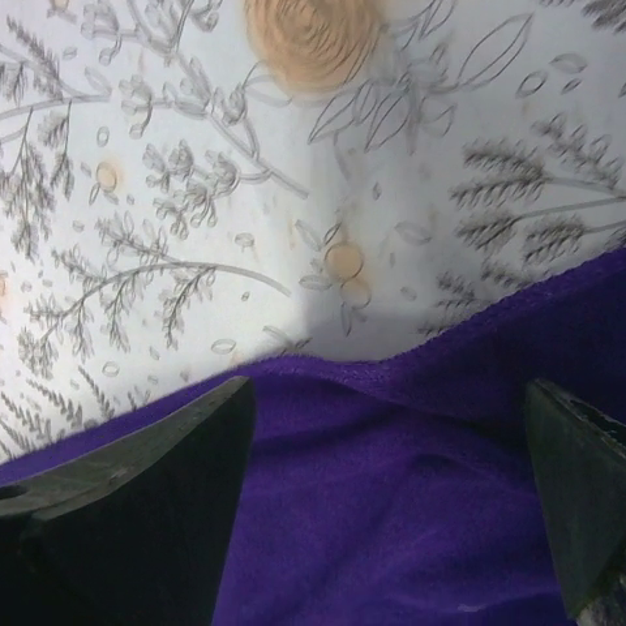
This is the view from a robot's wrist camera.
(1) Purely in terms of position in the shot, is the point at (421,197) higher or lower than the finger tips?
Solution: higher
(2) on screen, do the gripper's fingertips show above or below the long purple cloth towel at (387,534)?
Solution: above
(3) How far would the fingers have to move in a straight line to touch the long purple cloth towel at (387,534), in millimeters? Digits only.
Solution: 69
